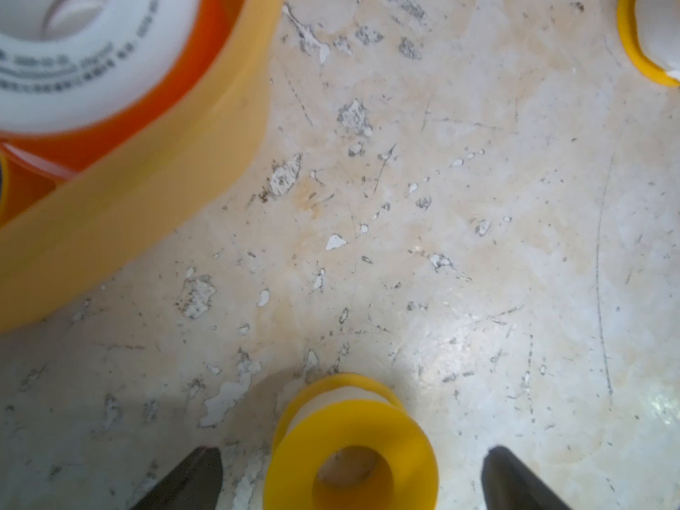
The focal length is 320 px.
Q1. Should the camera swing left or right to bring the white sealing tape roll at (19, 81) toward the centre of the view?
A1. left

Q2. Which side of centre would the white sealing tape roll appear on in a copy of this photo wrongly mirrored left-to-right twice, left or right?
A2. left

